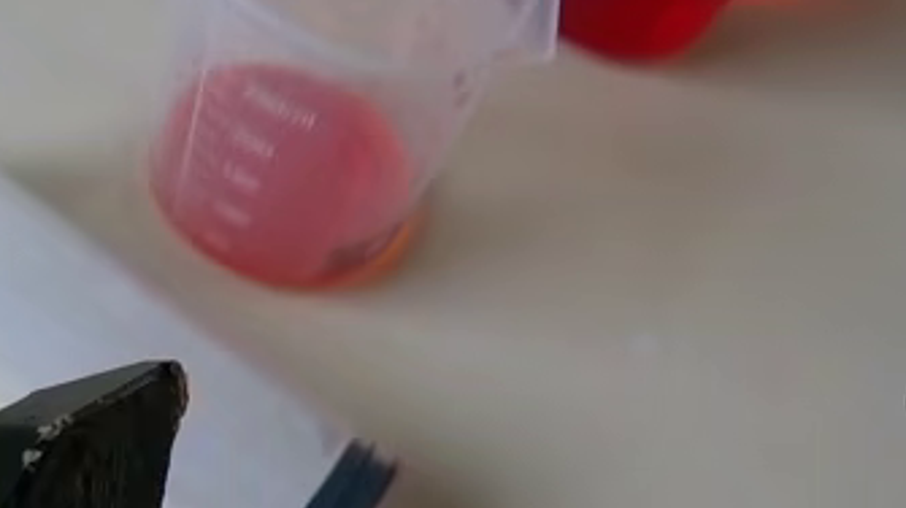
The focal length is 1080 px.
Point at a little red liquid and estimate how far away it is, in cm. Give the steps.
Location: (279, 171)
Edge pixels: (163, 128), (407, 225)
Span in pixels = sqrt((407 - 163)^2 + (225 - 128)^2) = 263 px
Real span ≈ 5.8 cm
Depth = focal length * real span / span in pixels = 1080 * 5.8 / 263 = 23.8 cm
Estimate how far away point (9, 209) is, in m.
0.216
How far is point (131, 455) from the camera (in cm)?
8.8
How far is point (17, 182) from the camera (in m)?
0.241
